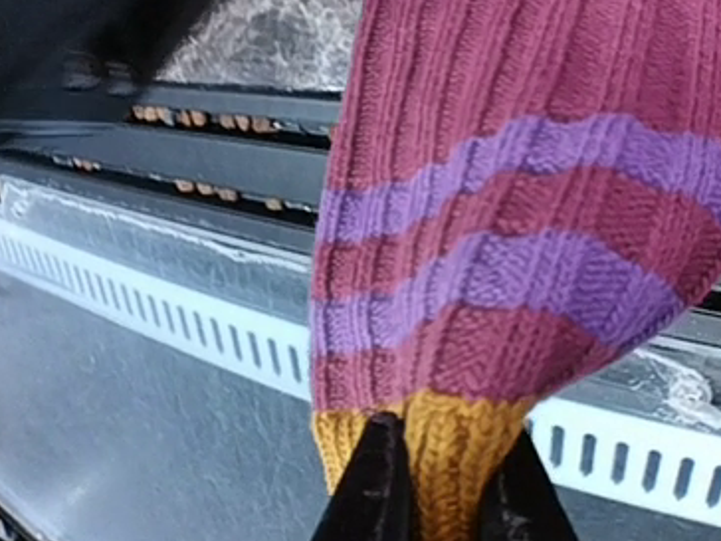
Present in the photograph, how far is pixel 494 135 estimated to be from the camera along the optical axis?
9.0 centimetres

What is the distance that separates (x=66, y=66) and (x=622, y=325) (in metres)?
0.095

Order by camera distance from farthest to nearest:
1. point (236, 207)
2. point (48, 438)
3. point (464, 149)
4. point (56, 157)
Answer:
point (48, 438) > point (56, 157) > point (236, 207) > point (464, 149)

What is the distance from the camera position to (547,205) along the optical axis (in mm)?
79

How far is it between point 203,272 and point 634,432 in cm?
17.7

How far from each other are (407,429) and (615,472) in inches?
6.10

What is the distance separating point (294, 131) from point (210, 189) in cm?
5.5

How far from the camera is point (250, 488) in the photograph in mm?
336

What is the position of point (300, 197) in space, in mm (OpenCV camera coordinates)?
(-21, -25, 235)

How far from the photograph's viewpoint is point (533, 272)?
0.078 meters

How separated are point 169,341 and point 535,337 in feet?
0.879

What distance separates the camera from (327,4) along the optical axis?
0.196 metres

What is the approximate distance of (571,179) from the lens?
7.9 centimetres

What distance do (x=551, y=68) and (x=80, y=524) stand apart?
607mm

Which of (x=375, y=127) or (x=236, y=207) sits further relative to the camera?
(x=236, y=207)

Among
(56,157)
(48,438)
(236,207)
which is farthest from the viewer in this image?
(48,438)

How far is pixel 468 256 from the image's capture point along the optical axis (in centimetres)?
8.3

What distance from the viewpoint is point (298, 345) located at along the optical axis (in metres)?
0.264

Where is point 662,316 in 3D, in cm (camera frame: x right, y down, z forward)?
(3.7, 0.6, 7.8)

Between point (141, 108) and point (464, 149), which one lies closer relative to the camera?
point (464, 149)

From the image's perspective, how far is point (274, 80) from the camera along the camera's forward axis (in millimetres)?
220

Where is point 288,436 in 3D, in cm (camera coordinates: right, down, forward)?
(-3.3, 7.4, 29.5)

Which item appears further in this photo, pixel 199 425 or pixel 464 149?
pixel 199 425
